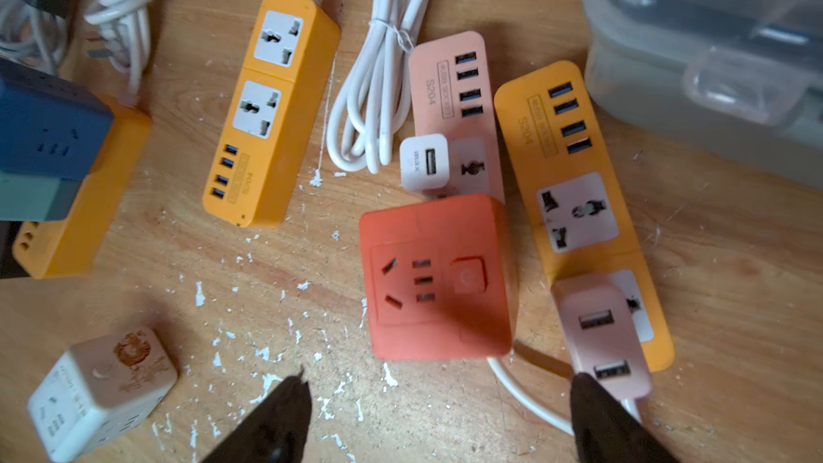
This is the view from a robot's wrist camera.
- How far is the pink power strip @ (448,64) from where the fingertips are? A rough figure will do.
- roughly 17 cm
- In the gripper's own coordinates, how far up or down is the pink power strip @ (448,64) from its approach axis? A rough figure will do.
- 7 cm up
